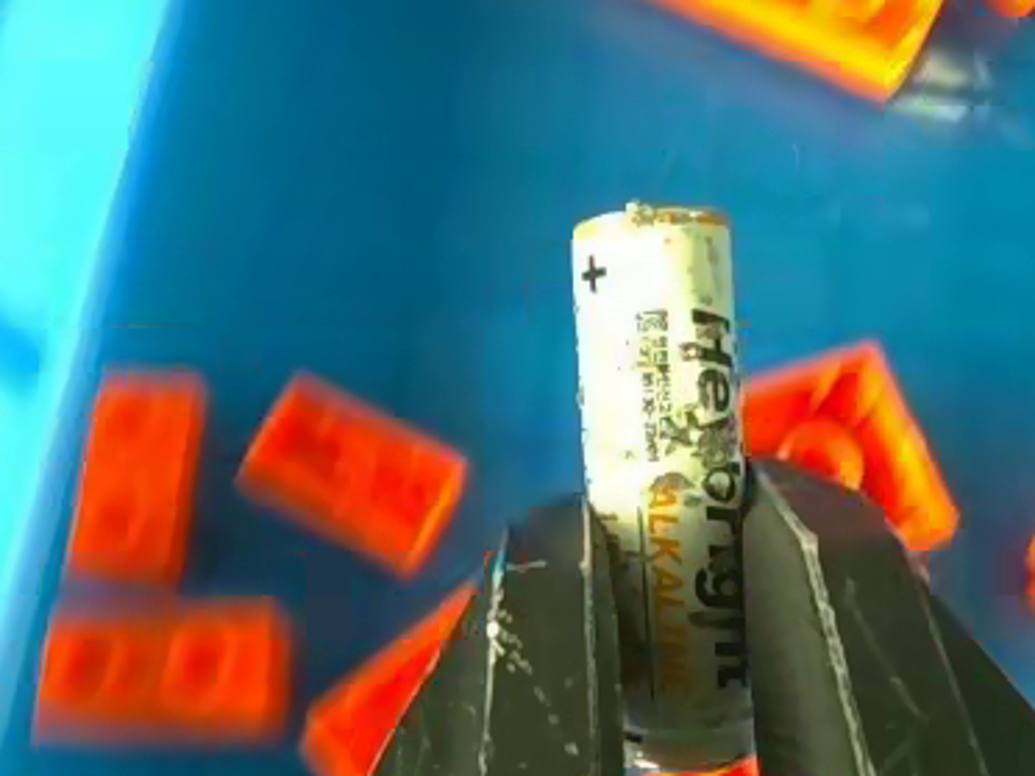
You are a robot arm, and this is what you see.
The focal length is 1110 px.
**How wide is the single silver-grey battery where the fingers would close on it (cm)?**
1.4

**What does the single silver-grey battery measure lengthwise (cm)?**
4.9

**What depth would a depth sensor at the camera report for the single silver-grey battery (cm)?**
9.3

